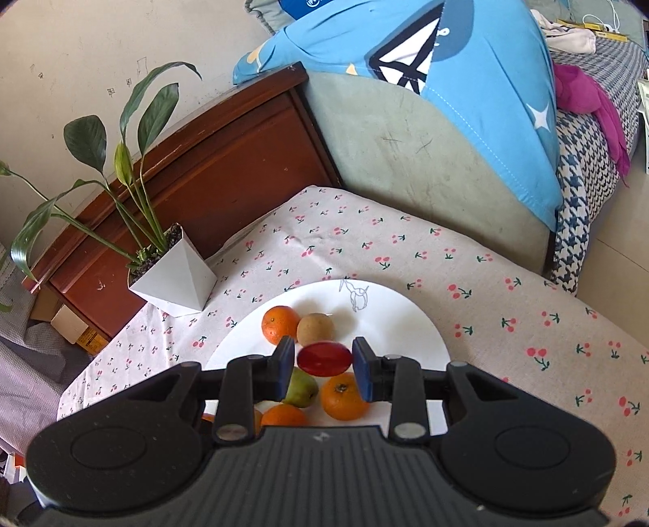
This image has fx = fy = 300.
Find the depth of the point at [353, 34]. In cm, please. ~22 cm
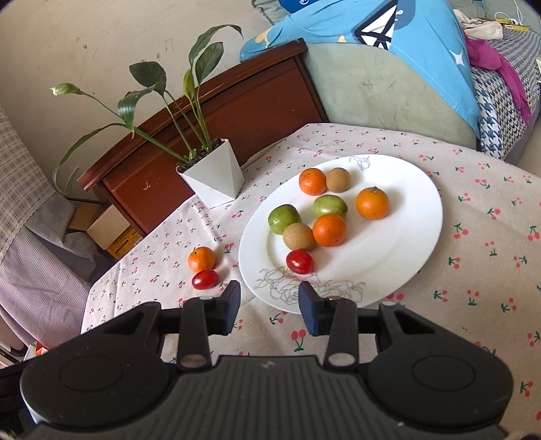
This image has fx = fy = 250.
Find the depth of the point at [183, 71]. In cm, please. ~67 cm
